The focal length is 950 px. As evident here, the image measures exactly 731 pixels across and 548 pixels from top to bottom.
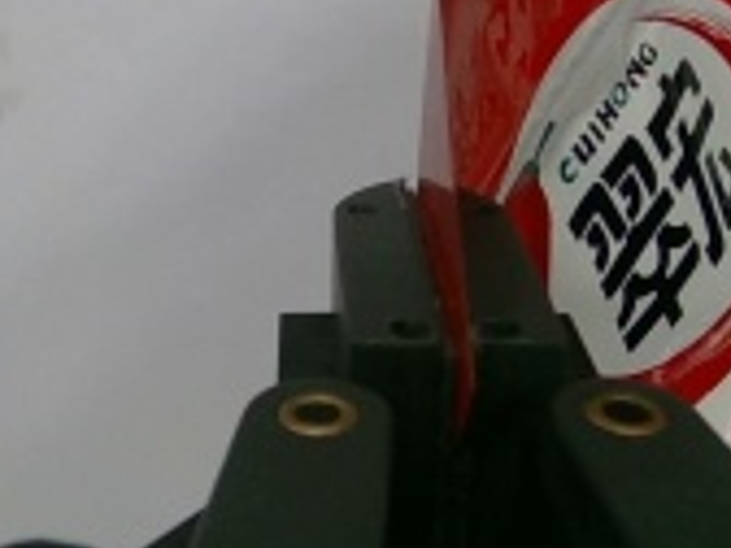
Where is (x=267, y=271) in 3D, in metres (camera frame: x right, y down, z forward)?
(-0.022, -0.001, 0.213)

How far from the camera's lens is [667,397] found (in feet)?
0.252

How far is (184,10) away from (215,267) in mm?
87

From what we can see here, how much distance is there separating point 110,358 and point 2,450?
0.095 feet

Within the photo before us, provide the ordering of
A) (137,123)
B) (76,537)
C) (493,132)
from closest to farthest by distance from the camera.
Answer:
1. (493,132)
2. (76,537)
3. (137,123)

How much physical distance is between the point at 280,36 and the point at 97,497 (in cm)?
12.9

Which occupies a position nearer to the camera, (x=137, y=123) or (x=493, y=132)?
(x=493, y=132)

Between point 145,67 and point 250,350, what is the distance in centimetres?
9.2

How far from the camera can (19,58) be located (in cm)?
25.7

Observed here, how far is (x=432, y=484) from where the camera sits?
8.5 centimetres

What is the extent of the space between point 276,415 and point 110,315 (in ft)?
0.478

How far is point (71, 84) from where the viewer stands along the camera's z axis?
0.818 feet

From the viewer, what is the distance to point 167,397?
200 millimetres

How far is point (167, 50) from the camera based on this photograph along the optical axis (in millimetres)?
253

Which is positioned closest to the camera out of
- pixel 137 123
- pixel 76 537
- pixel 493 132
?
pixel 493 132

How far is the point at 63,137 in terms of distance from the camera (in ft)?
0.787

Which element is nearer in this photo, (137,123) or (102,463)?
(102,463)

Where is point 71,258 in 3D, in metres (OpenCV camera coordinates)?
(-0.070, -0.004, 0.220)

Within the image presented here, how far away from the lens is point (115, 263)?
0.715 ft

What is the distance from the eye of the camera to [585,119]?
0.144m

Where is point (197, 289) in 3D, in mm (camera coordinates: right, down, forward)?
(-38, 3, 212)
